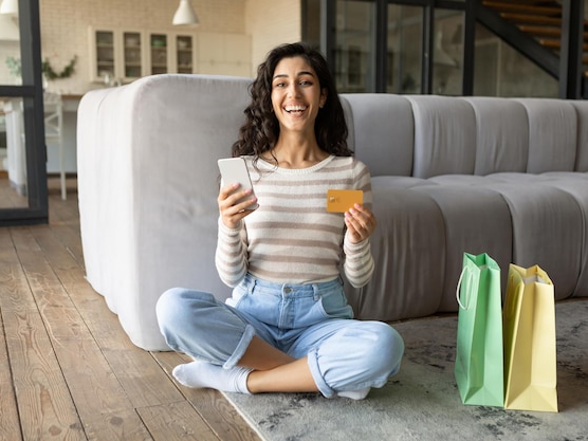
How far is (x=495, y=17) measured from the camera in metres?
6.70

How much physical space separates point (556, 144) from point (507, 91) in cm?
534

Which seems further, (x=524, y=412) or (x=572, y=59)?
(x=572, y=59)

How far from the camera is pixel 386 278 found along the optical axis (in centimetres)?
206

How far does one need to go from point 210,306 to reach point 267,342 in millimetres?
170

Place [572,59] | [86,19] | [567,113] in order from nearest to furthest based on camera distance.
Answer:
1. [567,113]
2. [572,59]
3. [86,19]

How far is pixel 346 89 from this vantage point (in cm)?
601

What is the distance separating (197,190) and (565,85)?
4771 mm

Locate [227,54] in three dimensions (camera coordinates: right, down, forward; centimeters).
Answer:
(-91, -229, 950)

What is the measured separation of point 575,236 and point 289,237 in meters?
1.26

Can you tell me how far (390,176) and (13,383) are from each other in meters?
1.56

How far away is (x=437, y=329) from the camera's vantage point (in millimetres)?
2042

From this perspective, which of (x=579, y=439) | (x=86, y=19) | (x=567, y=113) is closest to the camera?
(x=579, y=439)

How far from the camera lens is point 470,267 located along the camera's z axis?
149cm

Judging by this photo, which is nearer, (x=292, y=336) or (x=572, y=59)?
(x=292, y=336)

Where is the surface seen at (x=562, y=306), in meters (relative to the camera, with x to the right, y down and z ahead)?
(0.90, 0.29, 2.29)

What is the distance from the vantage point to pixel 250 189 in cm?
143

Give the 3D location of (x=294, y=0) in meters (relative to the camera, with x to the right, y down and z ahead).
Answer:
(0.01, -2.64, 8.26)

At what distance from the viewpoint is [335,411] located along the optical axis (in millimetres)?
1448

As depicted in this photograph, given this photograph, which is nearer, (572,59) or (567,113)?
(567,113)

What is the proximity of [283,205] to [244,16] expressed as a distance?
28.4 feet

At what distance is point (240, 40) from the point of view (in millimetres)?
9552

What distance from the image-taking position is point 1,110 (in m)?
4.28
